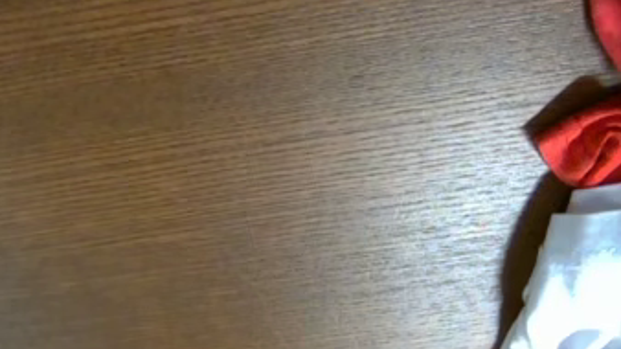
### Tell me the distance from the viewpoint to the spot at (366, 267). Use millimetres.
About 237 mm from the camera.

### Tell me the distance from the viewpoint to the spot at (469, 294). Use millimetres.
About 252 mm from the camera.

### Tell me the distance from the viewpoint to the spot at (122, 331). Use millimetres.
About 233 mm from the camera.

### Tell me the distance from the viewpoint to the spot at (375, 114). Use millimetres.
About 208 mm from the camera.

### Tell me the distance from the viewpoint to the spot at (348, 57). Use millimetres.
About 198 mm from the camera.

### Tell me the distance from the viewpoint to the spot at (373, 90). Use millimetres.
About 205 mm from the camera.

